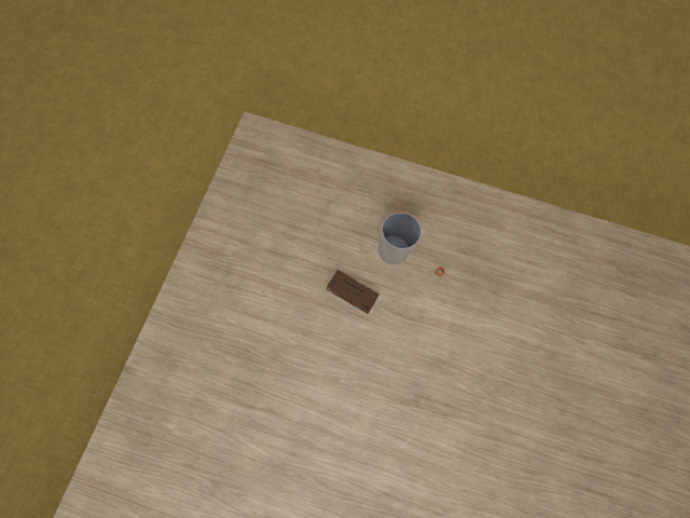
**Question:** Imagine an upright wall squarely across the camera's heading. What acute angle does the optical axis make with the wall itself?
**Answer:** 18 degrees.

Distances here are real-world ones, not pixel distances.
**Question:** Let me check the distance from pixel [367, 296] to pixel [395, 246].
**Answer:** 0.12 m.

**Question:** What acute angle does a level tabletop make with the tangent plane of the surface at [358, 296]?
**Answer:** 1 degree.

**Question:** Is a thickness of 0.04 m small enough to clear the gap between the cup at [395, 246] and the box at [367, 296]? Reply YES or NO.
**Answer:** YES.

